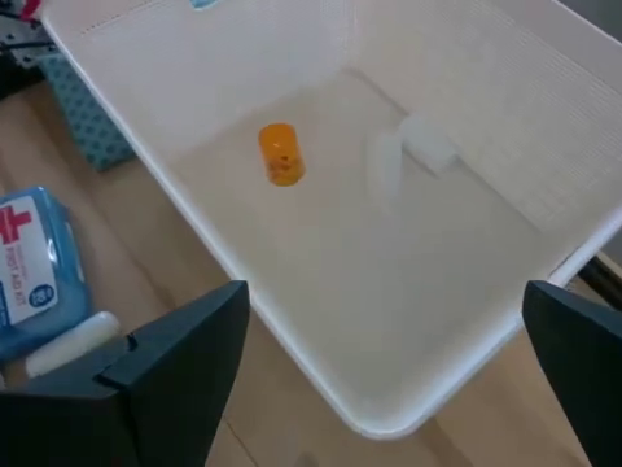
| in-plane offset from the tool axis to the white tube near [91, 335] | Left: 10 inches / down: 7 inches |
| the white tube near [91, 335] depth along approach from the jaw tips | 9 inches |
